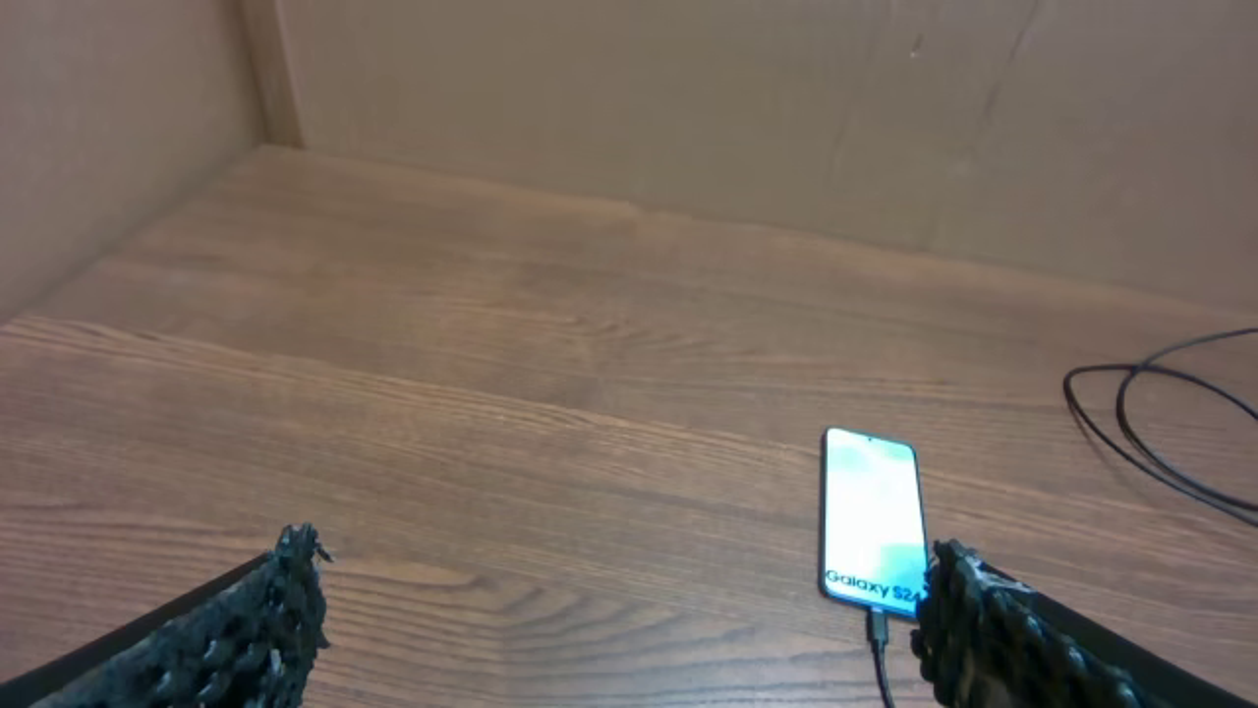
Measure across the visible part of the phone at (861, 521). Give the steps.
Physical span ≈ 7.9 cm
Edges: (823, 521), (925, 523)
Span in the image = sqrt((925 - 823)^2 + (523 - 521)^2) = 102 px
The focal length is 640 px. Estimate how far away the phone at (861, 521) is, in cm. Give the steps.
Distance from the camera = focal length * physical span / span in the image = 640 * 7.9 / 102 = 49.6 cm
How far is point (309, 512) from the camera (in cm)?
43.7
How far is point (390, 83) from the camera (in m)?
0.77
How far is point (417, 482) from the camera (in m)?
0.47
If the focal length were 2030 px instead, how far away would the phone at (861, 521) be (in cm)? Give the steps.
Distance from the camera = focal length * physical span / span in the image = 2030 * 7.9 / 102 = 157.2 cm
